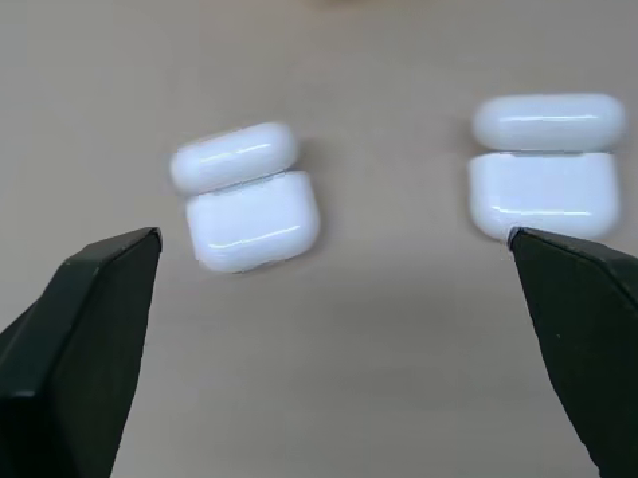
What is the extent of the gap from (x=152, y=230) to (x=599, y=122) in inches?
5.88

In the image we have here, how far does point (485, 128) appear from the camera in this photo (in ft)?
0.595

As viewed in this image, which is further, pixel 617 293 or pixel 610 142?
pixel 610 142

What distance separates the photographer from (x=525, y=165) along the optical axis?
0.583 feet

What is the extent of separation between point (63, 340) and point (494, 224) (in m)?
0.150

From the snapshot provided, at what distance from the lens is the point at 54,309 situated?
6.5cm

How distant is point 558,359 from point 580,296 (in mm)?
13

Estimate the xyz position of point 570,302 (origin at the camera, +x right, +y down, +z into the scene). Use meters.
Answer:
(0.039, 0.010, 0.086)

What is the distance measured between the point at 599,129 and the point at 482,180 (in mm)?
40

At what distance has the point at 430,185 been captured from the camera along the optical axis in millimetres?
200

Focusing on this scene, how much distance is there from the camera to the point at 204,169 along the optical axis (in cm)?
18.5

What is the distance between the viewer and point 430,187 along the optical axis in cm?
19.9

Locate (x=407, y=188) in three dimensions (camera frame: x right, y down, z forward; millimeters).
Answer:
(33, -19, 201)

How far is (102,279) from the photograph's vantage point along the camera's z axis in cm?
7.1

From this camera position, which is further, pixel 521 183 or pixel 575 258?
pixel 521 183

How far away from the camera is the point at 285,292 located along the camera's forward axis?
192mm

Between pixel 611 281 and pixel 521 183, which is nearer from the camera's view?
pixel 611 281

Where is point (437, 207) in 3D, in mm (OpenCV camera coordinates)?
(43, -12, 196)

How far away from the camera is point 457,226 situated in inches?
7.59

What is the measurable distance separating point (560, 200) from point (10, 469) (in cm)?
16.7

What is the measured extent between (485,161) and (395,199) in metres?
0.035
